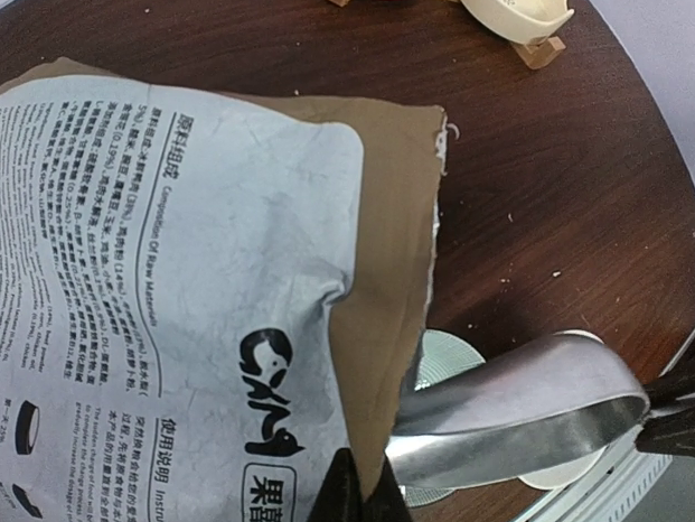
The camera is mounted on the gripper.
What's the range from the camera to point (576, 303)?
30.4 cm

Is the cream bowl at (515, 12) set back farther from the camera than point (616, 129)? Write 1 for yes and 0 for no.
0

Can you tell how far point (611, 35) is from the camera?
40.6 cm

what is distance of point (664, 241) to the camera
35.1 cm

Order point (650, 147) and point (228, 80) by distance to the camera: which is closest?
point (228, 80)

How far is point (611, 35) away from point (650, 147)?
19.5 cm

Distance of point (222, 47) from the lens?
27.5 cm

